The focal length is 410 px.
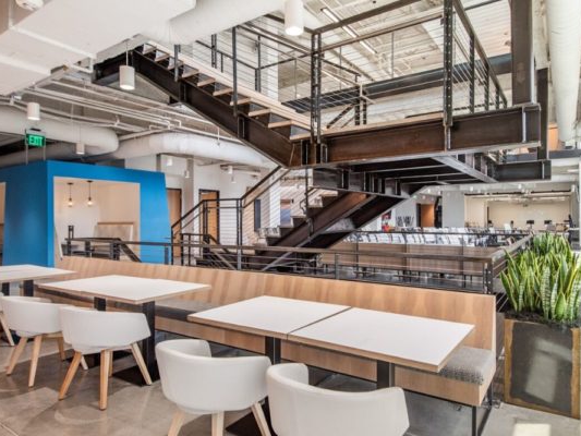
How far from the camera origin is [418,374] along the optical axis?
2.98 meters

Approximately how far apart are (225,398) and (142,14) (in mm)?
2767

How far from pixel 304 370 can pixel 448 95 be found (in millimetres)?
2429

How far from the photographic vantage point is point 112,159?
10631mm

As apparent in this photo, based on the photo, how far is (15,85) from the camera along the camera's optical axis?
172 inches

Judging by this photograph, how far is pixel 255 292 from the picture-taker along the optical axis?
4.15 meters

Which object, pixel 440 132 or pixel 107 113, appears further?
pixel 107 113

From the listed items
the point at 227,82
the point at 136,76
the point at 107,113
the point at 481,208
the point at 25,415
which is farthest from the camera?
the point at 481,208

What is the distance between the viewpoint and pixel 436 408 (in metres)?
3.07

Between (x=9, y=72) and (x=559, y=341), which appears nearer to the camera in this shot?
(x=559, y=341)

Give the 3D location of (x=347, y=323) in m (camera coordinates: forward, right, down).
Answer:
(2.53, 0.35, 0.65)

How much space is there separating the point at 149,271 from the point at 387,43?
18.7ft

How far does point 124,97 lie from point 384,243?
19.8 ft

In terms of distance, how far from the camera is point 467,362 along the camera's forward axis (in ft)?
8.52

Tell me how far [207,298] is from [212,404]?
2489 millimetres

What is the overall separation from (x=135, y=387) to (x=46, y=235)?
6406 mm

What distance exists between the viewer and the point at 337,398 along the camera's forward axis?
1.64m

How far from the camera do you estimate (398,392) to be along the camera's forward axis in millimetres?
1750

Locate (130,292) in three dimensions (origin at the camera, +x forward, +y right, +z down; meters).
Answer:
(3.53, -1.40, 0.65)

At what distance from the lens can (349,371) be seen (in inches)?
130

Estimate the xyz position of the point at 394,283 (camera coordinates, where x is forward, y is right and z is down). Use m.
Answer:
(3.45, 0.87, 0.56)

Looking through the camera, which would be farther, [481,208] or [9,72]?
[481,208]

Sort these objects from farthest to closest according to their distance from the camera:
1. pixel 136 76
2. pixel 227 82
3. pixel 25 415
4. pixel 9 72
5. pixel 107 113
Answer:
pixel 107 113
pixel 136 76
pixel 227 82
pixel 9 72
pixel 25 415
